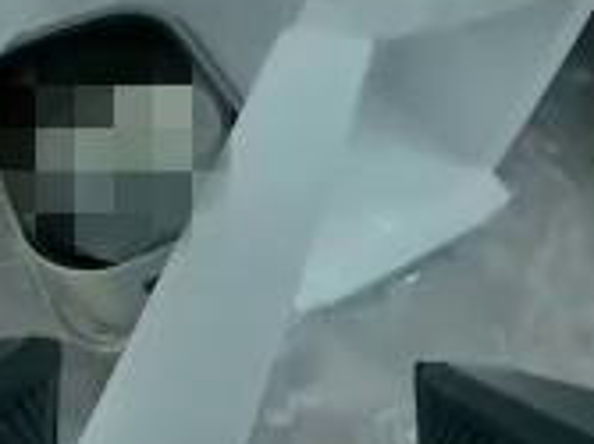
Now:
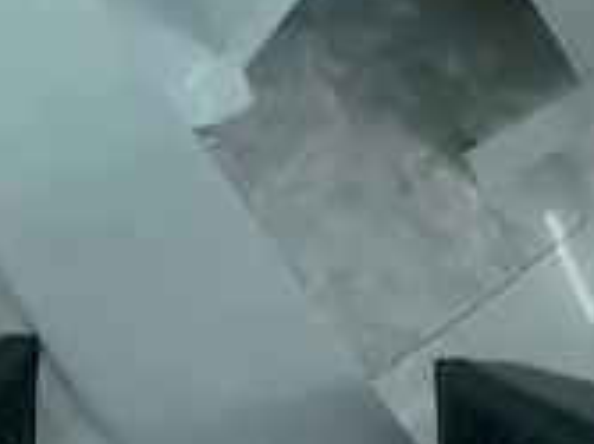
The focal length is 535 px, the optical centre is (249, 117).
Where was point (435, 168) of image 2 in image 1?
out of view
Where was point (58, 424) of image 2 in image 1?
out of view
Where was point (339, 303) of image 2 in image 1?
out of view
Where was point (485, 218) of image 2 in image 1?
out of view
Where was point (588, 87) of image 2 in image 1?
out of view
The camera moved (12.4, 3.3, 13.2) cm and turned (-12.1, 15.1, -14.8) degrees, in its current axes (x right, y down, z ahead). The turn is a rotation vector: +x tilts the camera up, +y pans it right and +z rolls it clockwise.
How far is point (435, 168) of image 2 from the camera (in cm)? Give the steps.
Same point in image 1: out of view, so can't triangulate
Depth: about 67.7 cm
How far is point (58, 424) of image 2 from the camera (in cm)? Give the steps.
Same point in image 1: out of view, so can't triangulate
Depth: about 38.8 cm
